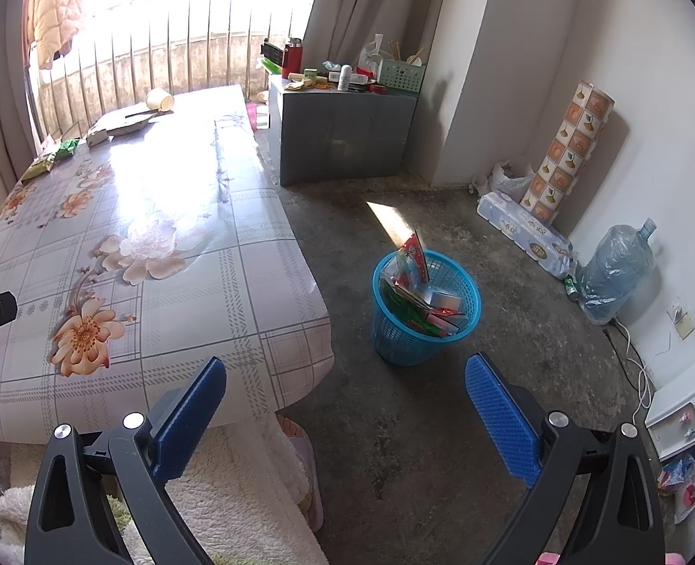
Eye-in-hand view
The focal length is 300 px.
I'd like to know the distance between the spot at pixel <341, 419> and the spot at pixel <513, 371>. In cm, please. 52.8 cm
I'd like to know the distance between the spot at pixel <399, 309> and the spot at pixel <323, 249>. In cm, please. 43.5 cm
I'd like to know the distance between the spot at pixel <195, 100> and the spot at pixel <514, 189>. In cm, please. 138.6 cm
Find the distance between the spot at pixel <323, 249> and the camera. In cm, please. 95.5 cm
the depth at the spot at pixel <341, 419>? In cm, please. 62.9 cm
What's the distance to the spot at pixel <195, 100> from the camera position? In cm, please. 69.1 cm
